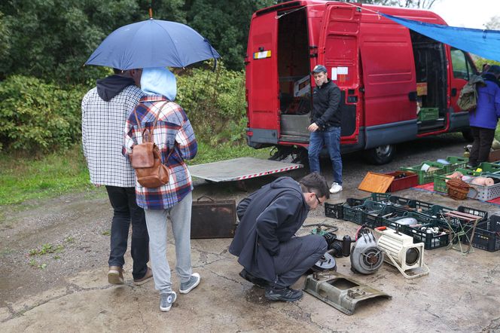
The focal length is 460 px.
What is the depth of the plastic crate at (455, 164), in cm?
754.3
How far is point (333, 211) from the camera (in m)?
5.758
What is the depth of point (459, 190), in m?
6.328
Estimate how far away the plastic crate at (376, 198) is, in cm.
597.7
